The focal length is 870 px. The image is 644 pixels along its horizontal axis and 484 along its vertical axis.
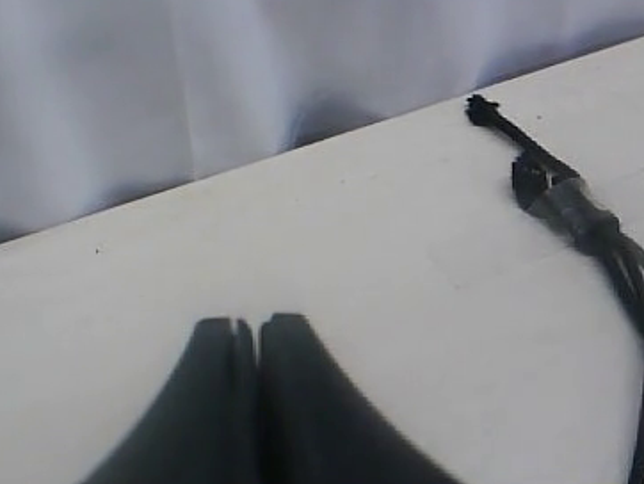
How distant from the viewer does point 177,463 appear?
3.11 inches

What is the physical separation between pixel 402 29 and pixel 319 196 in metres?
0.112

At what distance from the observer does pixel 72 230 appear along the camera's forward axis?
1.700ft

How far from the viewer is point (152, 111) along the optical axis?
49.3 cm

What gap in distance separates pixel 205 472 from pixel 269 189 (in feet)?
1.506

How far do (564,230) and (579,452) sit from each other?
0.131 m

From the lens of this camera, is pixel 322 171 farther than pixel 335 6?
Yes

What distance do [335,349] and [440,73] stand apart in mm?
208

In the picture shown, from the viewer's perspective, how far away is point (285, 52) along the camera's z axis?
50.4 cm

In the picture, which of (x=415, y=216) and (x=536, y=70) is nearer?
(x=415, y=216)

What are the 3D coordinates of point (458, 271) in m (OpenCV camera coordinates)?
(0.073, 0.016, 0.485)

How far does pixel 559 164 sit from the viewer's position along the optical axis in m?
0.518

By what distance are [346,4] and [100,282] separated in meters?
0.211

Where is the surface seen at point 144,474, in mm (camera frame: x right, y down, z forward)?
(-15, 20, 77)

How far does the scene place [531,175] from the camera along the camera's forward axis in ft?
1.683

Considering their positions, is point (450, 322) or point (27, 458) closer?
point (27, 458)

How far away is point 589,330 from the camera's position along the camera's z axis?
45.6cm

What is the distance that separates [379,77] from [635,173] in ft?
0.522

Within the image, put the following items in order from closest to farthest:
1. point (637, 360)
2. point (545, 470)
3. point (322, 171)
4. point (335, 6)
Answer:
point (545, 470) < point (637, 360) < point (335, 6) < point (322, 171)

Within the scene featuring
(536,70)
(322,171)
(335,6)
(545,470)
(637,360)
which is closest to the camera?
(545,470)

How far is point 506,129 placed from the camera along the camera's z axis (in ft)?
1.800

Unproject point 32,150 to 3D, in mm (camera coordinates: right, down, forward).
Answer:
(-162, -51, 479)

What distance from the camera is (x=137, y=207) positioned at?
52.9 centimetres
